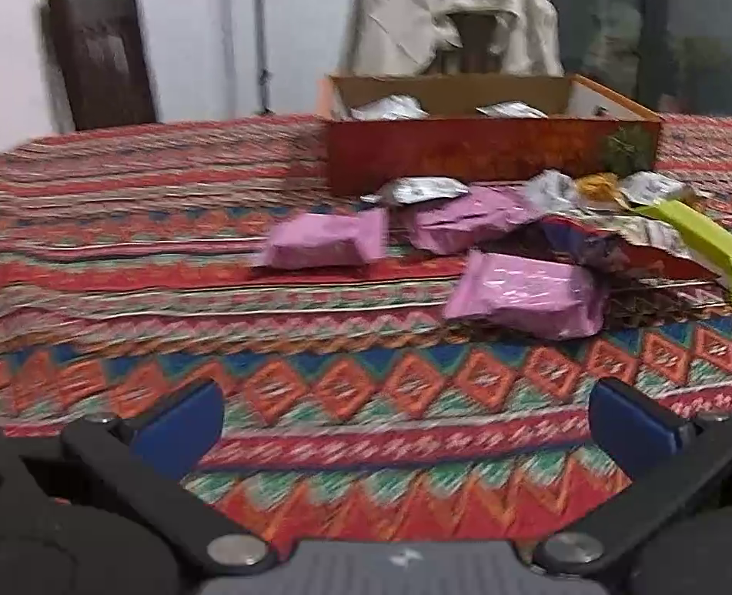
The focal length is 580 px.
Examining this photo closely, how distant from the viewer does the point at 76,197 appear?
1.743ft

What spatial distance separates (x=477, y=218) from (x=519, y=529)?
0.813ft

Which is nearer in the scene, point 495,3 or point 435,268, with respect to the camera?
point 435,268

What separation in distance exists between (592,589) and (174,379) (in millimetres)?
271

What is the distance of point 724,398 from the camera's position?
0.258 metres

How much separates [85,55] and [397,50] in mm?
747

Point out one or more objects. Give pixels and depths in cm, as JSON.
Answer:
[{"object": "open orange cardboard box", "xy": [489, 146], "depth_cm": 48.8}]

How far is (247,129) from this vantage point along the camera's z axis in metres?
0.714

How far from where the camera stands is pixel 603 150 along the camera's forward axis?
19.55 inches

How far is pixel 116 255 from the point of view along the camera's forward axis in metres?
0.417

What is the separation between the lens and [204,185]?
546 millimetres

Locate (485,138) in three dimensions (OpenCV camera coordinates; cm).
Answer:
(10.4, -13.9, 48.4)

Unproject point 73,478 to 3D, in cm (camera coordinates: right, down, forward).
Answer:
(-5.0, 3.2, 8.6)

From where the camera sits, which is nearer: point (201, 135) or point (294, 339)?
point (294, 339)

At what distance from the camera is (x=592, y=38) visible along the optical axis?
2026 millimetres

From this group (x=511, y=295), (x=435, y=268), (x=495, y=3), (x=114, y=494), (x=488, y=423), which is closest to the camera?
(x=114, y=494)

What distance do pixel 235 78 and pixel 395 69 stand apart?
2.473 ft

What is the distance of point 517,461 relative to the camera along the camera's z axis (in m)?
0.241
